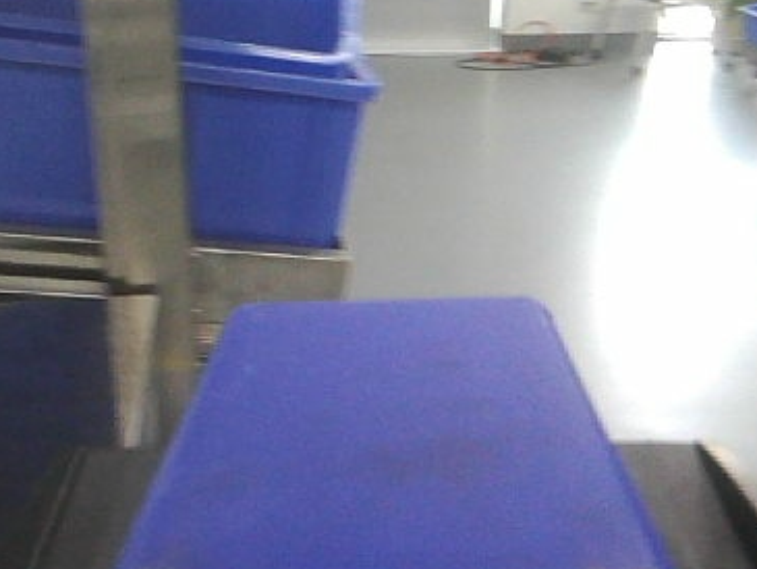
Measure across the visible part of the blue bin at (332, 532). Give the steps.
Real span: about 3.8 cm
Endpoints: (131, 532), (656, 532)
Apparent span = 656 - 131 = 525 px
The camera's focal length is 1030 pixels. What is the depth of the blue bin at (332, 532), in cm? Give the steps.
Distance = focal length * real span / apparent span = 1030 * 3.8 / 525 = 7.5 cm
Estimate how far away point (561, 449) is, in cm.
8.5
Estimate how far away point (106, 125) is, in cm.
76.7
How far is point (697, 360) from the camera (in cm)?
230.3
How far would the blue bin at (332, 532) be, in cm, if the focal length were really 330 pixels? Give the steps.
Distance = focal length * real span / apparent span = 330 * 3.8 / 525 = 2.4 cm
